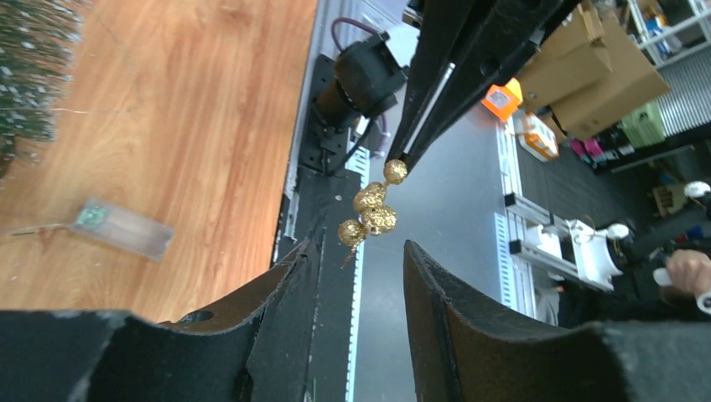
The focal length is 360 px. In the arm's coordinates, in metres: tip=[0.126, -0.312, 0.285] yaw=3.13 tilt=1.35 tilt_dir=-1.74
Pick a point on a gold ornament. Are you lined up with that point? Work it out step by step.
Gold ornament: at (351, 230)
Going straight down, the gripper lands at: (195, 311)
Error right in the picture ≈ 0.013 m
Error up in the picture ≈ 0.016 m
Picture right, in the arm's axes = (cos(yaw), sin(yaw)) = (cos(3.13), sin(3.13)) = (-1.000, 0.012)
Picture up, in the arm's axes = (-sin(yaw), cos(yaw)) = (-0.012, -1.000)
Move = error right × picture right + error up × picture up = 0.013 × (-1.000, 0.012) + 0.016 × (-0.012, -1.000) = (-0.013, -0.016) m
Goal = tip + move = (0.126, -0.312) + (-0.013, -0.016) = (0.113, -0.328) m
Distance to move = √((-0.013)² + (-0.016)²) = 0.021 m
Lined up (within 0.02 m)? 0.021 ≥ 0.02, so no
